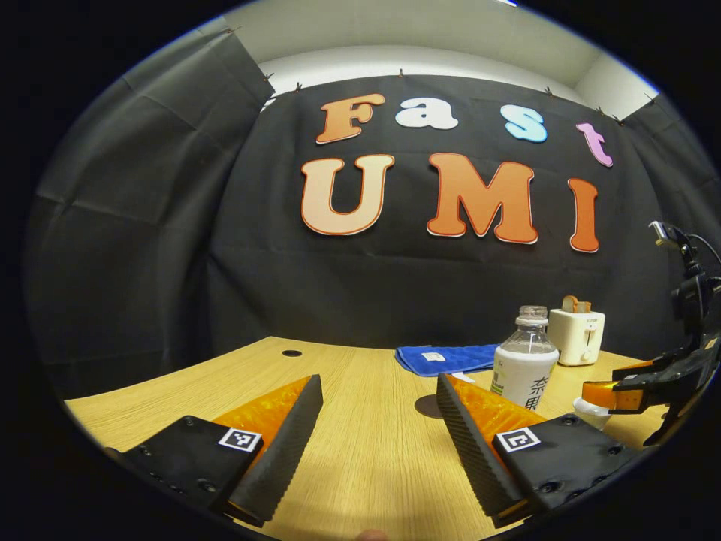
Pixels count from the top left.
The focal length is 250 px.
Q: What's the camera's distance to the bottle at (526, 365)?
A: 146 mm
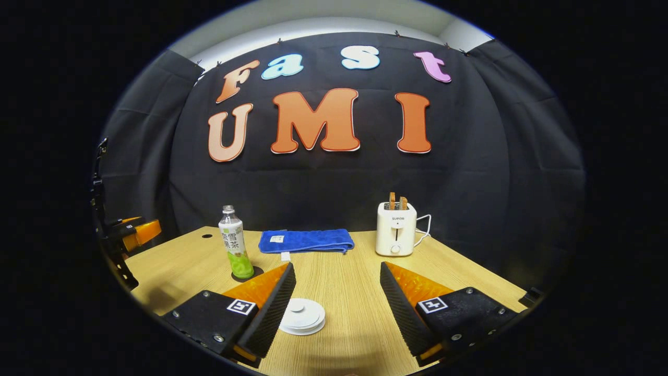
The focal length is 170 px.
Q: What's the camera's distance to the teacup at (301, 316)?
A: 187 mm
